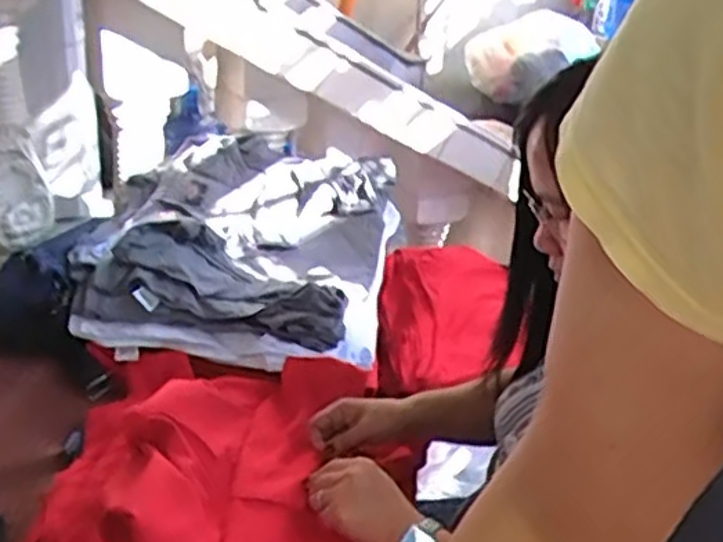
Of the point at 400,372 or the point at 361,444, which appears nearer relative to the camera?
the point at 361,444

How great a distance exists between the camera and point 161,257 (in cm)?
108.6

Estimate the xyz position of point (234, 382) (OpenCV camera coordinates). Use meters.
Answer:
(-0.159, 0.139, 1.019)

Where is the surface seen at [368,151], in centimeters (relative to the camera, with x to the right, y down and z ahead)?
(1.2, -21.4, 147.5)

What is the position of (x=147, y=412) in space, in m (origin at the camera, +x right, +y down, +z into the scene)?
(-0.224, 0.148, 0.852)

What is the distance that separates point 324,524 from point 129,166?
2.548ft

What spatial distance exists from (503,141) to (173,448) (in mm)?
1067

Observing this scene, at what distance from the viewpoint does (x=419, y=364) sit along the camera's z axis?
1.270 metres

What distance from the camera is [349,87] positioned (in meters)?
1.385

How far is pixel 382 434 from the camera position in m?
0.939

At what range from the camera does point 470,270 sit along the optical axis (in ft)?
4.526

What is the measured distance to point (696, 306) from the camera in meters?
0.265

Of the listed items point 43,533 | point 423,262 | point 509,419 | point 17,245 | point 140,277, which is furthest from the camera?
point 423,262

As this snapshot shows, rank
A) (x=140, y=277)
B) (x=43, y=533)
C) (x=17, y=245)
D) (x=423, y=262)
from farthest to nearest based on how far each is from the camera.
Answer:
(x=423, y=262) → (x=17, y=245) → (x=140, y=277) → (x=43, y=533)

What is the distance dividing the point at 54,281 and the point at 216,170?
353mm

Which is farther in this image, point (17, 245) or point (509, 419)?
point (17, 245)

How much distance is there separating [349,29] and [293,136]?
142.8cm

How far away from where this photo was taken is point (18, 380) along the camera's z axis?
1.065 meters

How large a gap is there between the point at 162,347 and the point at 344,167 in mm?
481

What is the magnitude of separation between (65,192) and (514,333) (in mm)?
1624

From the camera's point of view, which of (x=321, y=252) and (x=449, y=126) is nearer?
(x=321, y=252)

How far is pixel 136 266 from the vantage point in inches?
42.23

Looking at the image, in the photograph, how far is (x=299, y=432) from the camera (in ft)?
3.148
